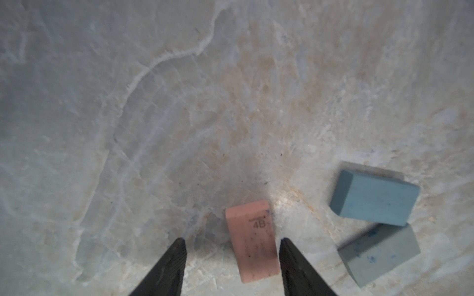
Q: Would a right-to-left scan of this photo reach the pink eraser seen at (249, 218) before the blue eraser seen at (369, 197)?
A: no
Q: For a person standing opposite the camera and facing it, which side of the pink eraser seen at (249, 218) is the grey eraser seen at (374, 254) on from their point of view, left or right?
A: left
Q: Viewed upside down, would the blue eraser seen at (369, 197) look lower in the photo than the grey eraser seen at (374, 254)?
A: yes
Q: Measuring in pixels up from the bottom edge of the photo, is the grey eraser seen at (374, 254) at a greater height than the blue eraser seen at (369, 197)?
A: no
